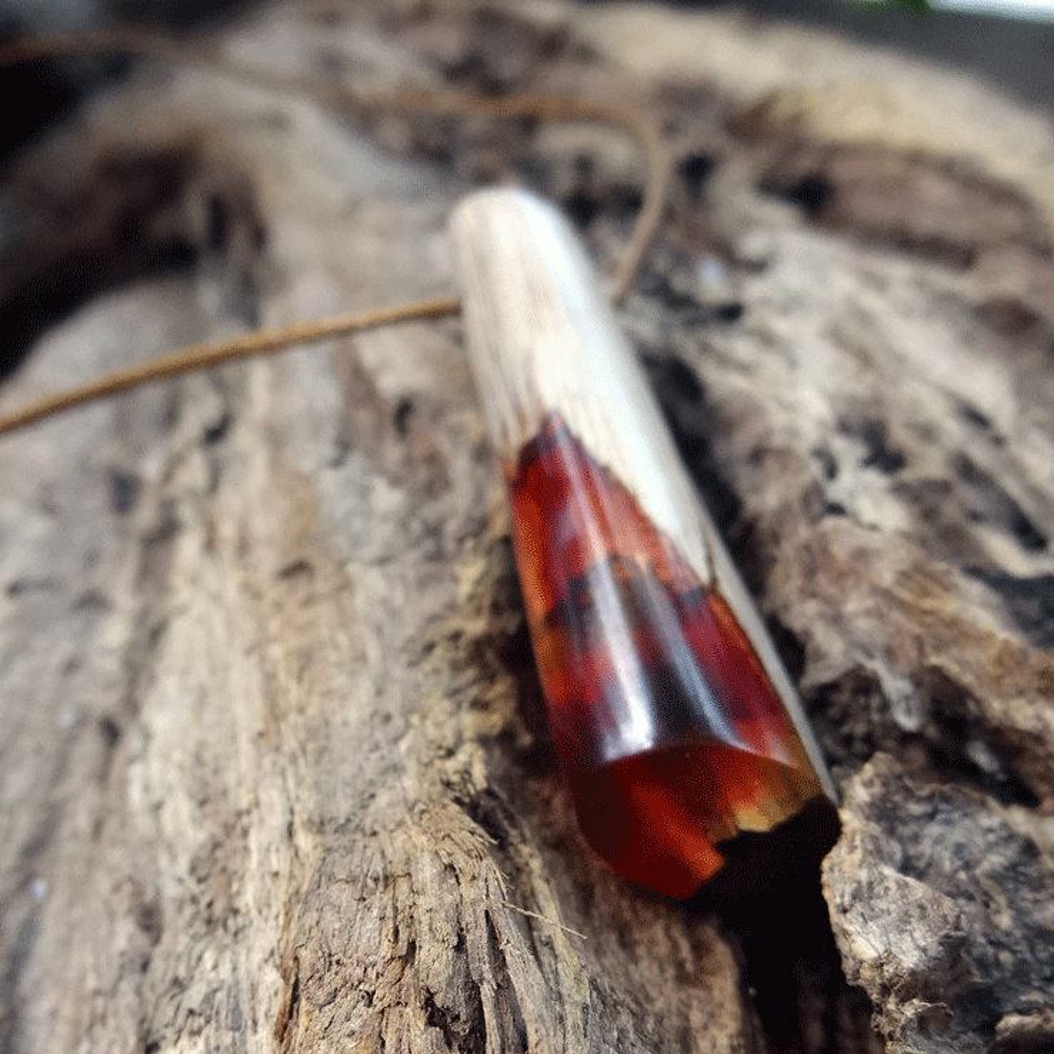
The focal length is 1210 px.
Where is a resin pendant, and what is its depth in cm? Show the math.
Pixel: (629, 583)
Endpoints: (486, 194), (743, 886)
Size in pixels = √((743 − 486)² + (886 − 194)²) = 738 px
True size ≈ 4.0 cm
Depth = focal length × true size ÷ size in pixels = 1210 × 4.0 ÷ 738 = 6.6 cm
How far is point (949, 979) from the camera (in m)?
0.059
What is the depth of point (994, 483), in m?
0.085
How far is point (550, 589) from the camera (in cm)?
6.7
